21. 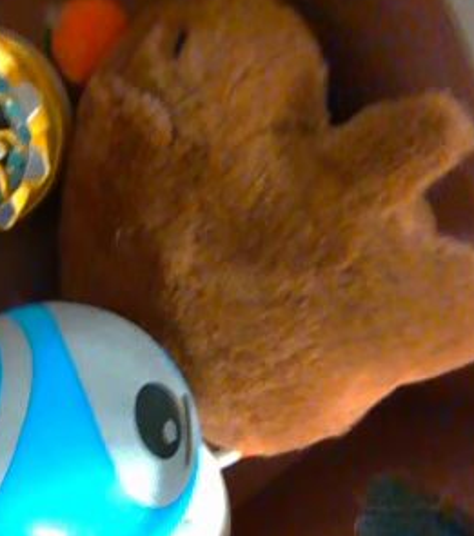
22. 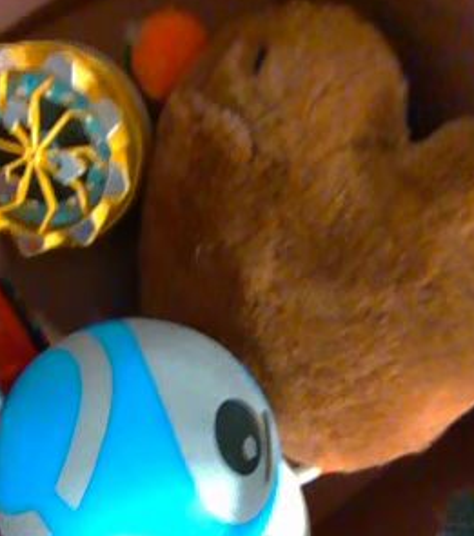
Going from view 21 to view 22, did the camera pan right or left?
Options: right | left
left
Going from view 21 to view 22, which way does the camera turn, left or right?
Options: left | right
left
